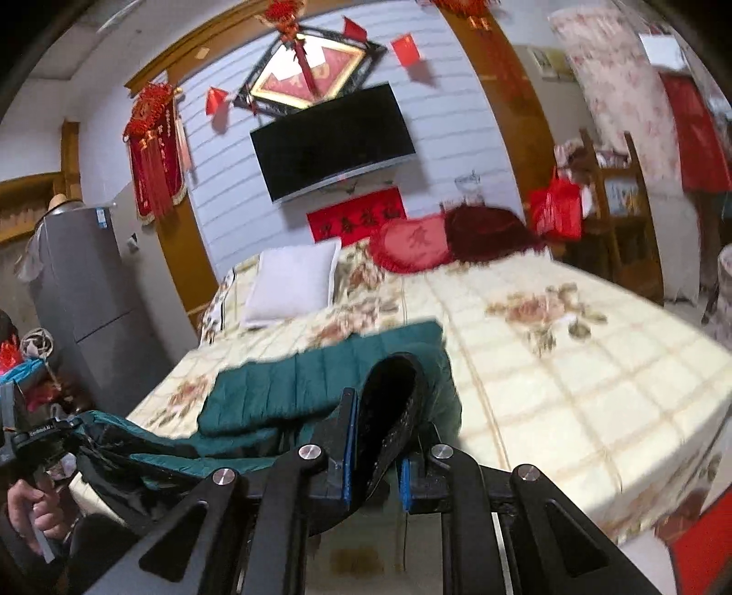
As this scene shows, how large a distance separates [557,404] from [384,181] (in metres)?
1.296

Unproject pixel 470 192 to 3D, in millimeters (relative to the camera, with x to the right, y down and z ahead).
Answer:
(522, -680, 1270)

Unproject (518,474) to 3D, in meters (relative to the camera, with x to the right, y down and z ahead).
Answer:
(0.041, 0.041, 0.062)

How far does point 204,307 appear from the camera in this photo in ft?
4.996

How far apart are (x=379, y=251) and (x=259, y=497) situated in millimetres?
1326

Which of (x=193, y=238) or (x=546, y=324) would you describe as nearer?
(x=546, y=324)

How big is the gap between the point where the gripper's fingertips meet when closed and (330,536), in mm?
208

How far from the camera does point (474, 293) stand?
2.351 ft

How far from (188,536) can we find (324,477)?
0.042 meters

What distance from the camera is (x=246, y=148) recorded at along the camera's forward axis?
1.208m

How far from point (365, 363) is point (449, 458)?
302 mm

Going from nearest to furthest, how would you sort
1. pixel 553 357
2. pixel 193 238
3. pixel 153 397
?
pixel 553 357 → pixel 153 397 → pixel 193 238

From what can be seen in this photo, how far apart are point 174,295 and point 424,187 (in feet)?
5.334

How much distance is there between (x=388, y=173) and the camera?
4.142 ft

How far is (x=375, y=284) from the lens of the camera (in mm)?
1264

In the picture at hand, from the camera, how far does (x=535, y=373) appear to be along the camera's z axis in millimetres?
352

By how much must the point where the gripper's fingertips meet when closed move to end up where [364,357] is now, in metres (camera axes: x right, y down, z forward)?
(-0.006, 0.009, 0.263)

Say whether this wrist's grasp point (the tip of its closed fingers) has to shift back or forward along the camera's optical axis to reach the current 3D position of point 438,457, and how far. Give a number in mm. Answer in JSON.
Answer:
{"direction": "back", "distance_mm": 56}

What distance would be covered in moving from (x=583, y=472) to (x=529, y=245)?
3.770ft

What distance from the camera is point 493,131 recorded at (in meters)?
1.118

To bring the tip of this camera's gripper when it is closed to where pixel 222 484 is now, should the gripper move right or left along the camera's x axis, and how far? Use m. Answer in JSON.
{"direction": "left", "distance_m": 0.040}

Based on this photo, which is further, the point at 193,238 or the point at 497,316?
the point at 193,238

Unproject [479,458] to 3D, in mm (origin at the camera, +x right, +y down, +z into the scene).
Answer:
(120, 144, 264)

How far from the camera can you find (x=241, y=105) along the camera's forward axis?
1086 mm

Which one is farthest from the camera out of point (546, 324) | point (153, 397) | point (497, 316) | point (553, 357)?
point (153, 397)

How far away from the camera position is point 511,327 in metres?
0.493

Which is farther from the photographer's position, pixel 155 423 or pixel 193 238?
pixel 193 238
